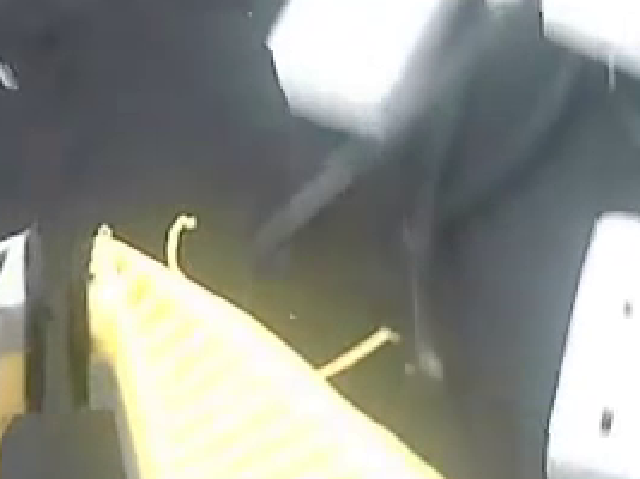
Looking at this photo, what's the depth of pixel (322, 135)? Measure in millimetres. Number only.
277
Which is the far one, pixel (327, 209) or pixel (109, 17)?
pixel (109, 17)
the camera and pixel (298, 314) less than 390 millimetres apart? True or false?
True.
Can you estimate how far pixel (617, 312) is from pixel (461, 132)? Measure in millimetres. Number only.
67
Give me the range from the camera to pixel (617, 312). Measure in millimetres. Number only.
219
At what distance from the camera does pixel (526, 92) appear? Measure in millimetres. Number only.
273
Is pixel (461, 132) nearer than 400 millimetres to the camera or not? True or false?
True.
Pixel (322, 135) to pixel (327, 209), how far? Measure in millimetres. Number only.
22
